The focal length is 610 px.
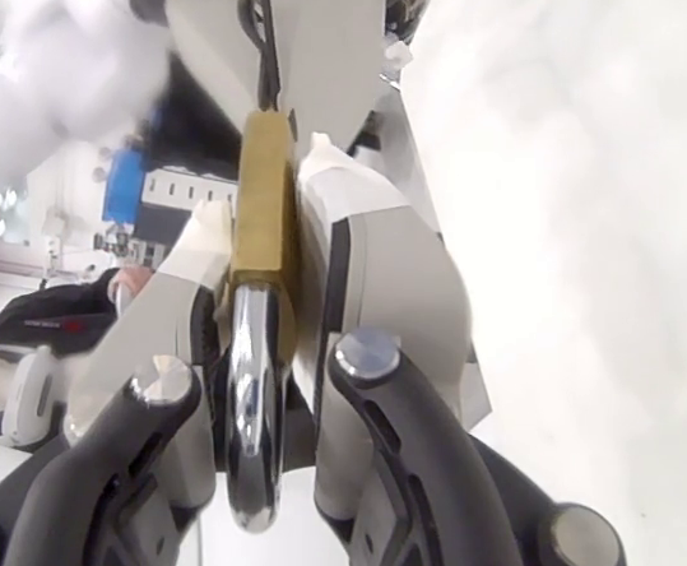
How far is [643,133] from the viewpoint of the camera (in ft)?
0.897

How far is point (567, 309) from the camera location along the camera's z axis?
1.019ft

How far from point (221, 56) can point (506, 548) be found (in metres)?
0.108

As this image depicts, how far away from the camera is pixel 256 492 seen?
0.093 metres

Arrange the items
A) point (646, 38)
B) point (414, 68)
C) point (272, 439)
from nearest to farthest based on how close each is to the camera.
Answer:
point (272, 439)
point (646, 38)
point (414, 68)

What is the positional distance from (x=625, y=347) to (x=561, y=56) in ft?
0.536

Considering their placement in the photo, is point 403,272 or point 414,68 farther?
point 414,68

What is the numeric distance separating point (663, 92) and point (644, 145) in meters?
0.024

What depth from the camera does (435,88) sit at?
0.494 metres

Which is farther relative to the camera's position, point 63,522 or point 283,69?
point 283,69

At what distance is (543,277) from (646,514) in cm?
12.3

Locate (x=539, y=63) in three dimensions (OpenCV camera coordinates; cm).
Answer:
(11.4, -12.8, 35.7)

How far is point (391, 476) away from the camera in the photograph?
0.080 meters

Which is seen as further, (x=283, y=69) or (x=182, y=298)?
(x=283, y=69)

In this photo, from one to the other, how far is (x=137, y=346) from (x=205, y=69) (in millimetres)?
70

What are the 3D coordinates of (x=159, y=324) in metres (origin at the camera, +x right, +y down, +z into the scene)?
(-0.029, 0.007, 0.095)

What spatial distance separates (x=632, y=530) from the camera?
0.847ft

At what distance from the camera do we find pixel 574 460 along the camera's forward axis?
0.295m

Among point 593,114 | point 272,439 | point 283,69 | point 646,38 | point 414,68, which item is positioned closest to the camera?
point 272,439

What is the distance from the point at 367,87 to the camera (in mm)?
138

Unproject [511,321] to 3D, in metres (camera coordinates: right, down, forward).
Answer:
(0.093, 0.021, 0.355)

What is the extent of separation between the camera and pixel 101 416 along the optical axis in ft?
0.270

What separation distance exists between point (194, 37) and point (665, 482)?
9.12 inches
